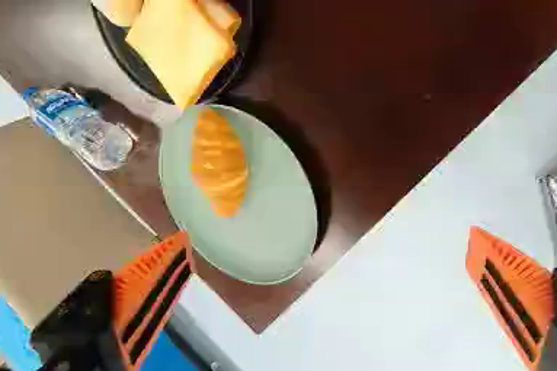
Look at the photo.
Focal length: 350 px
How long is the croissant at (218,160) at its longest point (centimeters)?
13.2 cm
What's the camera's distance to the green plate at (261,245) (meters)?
0.487 m
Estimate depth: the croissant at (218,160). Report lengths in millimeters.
424 mm
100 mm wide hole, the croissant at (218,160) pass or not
yes
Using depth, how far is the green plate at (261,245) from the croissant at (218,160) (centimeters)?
14.0 cm
